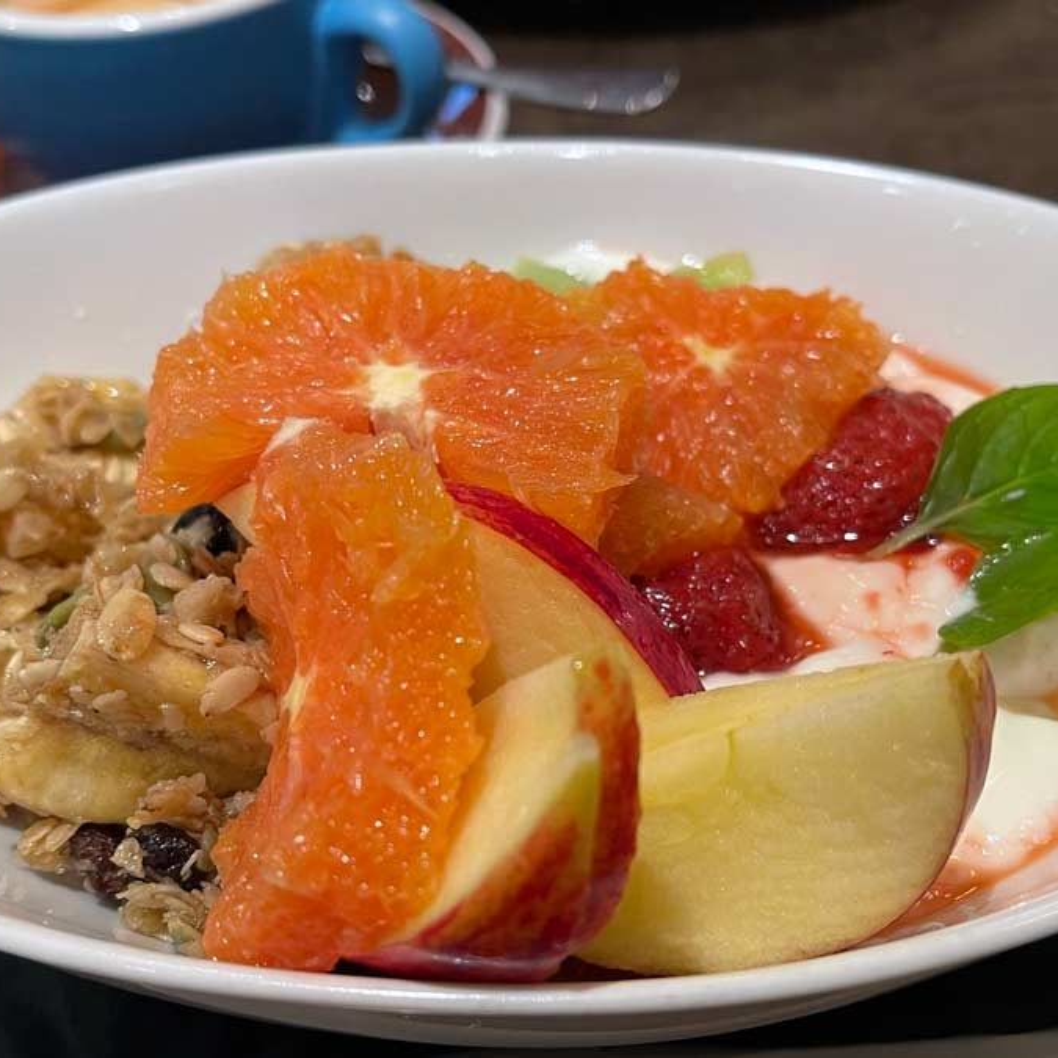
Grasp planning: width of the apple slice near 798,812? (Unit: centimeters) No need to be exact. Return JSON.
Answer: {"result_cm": 3}
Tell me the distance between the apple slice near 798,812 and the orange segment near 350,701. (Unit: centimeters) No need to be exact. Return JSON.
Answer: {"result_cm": 5}
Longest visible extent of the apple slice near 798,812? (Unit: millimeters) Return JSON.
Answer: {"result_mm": 58}
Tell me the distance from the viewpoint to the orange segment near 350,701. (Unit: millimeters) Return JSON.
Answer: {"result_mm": 226}
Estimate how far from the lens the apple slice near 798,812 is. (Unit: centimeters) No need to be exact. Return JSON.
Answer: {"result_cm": 23}
